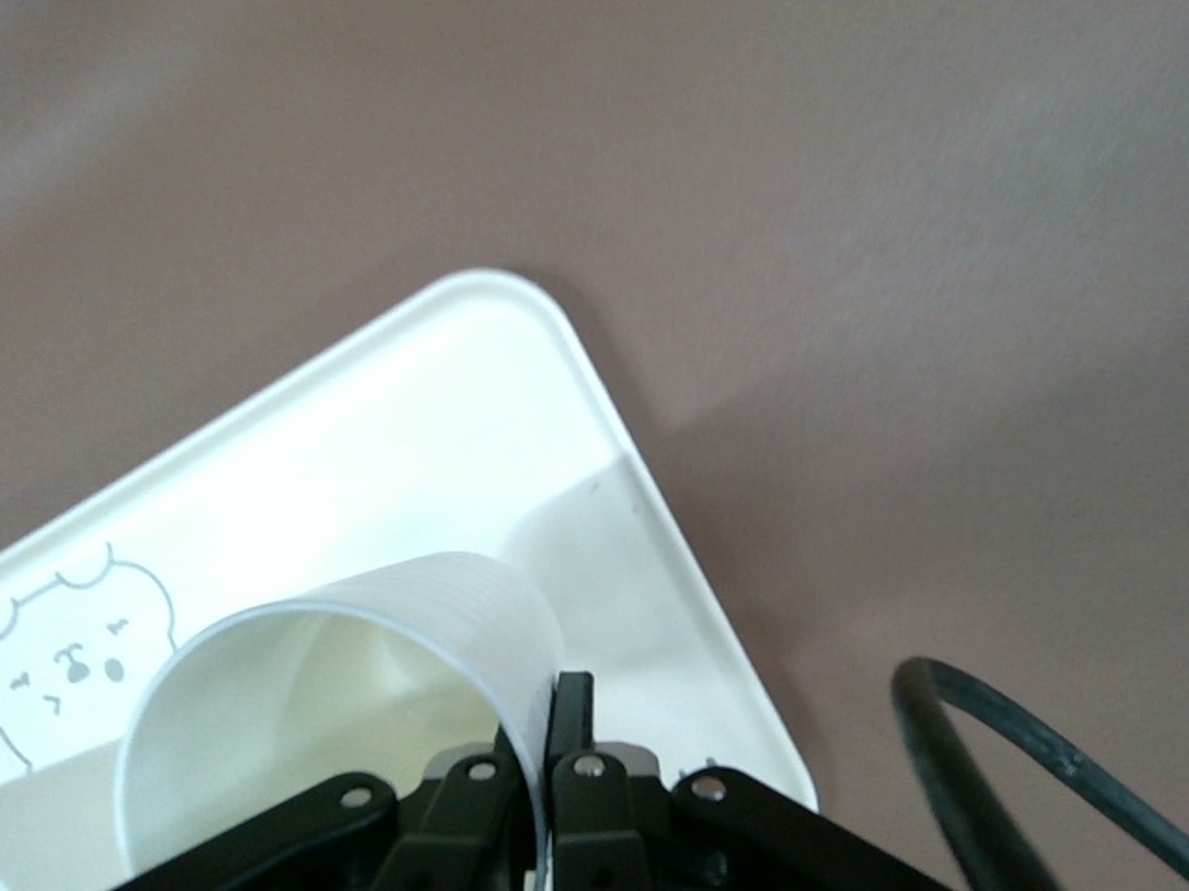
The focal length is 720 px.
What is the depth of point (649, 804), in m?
0.113
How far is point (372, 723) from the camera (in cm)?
19.1
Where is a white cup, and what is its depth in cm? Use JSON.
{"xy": [391, 667], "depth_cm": 20.3}
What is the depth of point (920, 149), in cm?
21.7
